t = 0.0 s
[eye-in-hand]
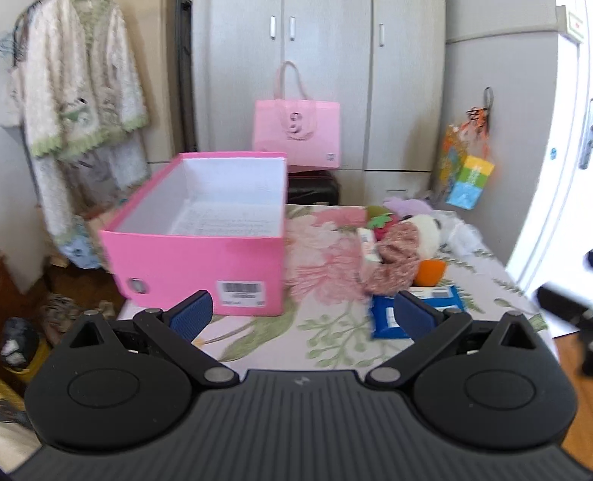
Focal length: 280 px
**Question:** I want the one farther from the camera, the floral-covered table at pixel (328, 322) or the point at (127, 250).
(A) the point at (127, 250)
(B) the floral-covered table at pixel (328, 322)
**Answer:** (B)

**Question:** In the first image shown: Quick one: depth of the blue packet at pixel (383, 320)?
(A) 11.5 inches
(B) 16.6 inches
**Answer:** (A)

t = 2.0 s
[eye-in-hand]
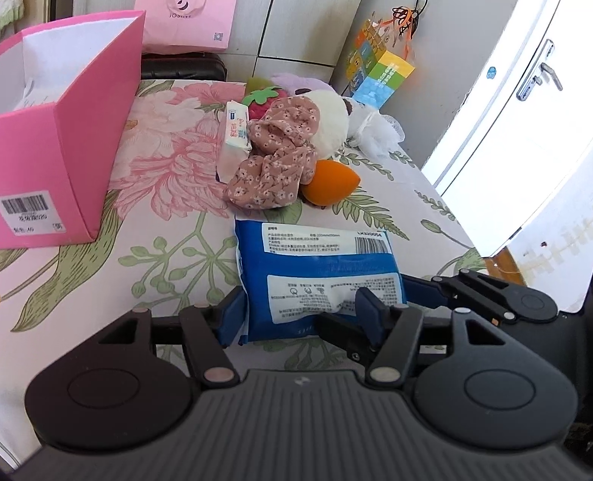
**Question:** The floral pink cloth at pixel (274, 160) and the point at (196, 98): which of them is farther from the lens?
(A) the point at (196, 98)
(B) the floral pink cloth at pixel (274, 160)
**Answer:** (A)

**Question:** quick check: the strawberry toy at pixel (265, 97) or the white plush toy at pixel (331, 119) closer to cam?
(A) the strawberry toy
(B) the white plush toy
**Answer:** (B)

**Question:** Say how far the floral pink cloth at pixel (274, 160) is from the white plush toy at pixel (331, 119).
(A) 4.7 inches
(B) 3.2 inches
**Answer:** (B)

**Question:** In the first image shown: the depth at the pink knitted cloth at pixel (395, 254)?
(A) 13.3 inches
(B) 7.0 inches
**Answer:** (A)

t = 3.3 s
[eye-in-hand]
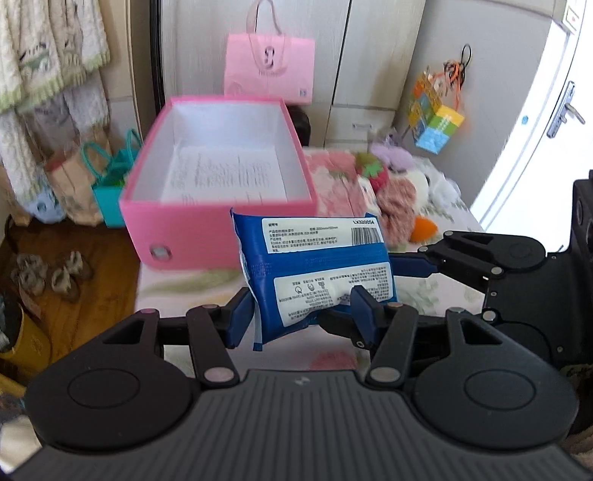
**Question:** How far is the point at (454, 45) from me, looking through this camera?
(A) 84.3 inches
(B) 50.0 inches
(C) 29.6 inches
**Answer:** (C)

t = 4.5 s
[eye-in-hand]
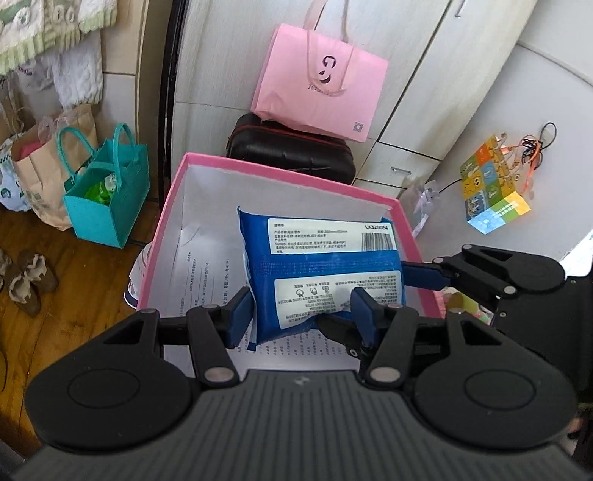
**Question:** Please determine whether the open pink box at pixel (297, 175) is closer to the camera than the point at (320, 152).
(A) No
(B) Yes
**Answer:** (B)

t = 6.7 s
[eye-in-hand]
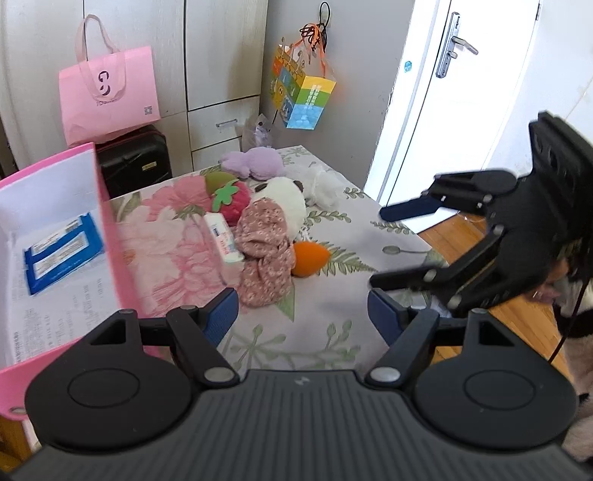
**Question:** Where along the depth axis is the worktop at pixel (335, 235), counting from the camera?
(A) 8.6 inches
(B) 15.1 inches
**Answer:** (B)

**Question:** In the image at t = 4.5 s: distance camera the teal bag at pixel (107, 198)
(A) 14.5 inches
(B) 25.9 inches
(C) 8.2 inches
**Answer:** (B)

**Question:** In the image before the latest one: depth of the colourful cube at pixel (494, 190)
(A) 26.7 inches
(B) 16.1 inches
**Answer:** (A)

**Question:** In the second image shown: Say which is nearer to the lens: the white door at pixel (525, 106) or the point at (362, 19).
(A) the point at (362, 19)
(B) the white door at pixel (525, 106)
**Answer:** (B)

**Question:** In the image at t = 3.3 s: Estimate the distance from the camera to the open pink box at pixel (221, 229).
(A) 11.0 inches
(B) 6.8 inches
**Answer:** (A)

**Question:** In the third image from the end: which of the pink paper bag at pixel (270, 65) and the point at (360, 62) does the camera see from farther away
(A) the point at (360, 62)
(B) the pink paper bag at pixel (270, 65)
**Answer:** (A)

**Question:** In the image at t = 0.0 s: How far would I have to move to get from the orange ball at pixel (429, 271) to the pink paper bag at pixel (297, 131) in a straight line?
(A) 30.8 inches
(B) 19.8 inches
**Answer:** (A)

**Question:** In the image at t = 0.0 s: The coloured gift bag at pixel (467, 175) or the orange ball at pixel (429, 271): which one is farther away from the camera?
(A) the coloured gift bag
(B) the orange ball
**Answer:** (A)

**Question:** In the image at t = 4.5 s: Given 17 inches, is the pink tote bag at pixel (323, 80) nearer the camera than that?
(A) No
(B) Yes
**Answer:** (A)

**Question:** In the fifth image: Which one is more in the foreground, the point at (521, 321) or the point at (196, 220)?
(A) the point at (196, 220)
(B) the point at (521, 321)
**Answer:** (A)

